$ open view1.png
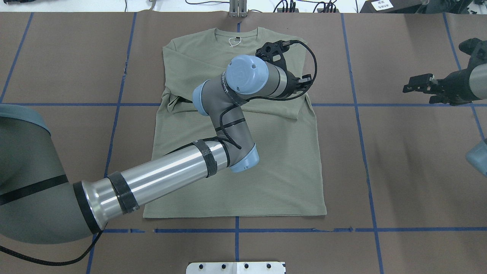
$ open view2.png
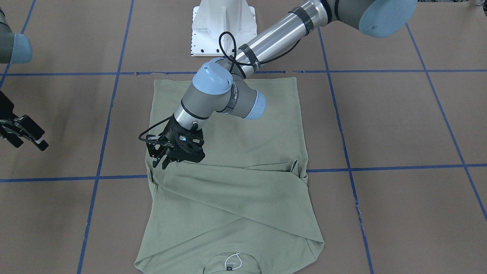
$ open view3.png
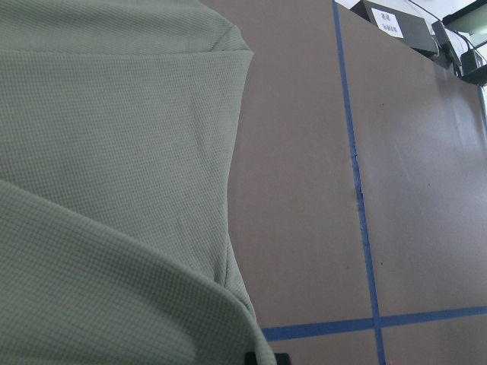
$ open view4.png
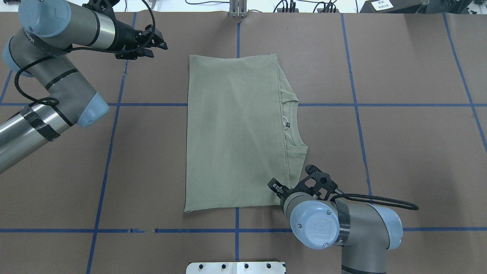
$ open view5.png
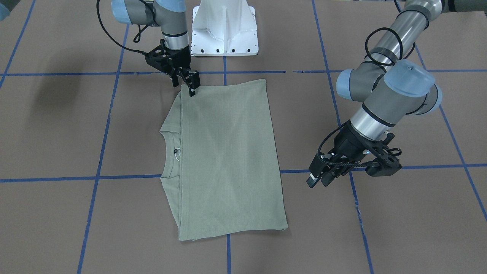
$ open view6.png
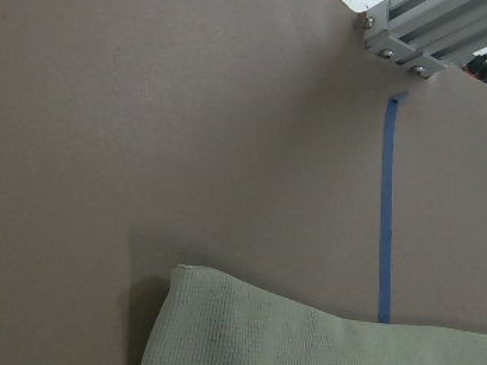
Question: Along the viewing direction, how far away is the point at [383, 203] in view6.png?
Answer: 45.8 cm

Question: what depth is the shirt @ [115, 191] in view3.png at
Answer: 23.3 cm

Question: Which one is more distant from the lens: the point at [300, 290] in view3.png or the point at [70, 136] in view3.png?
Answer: The point at [300, 290] in view3.png

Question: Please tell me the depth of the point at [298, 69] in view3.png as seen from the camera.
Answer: 38.9 cm

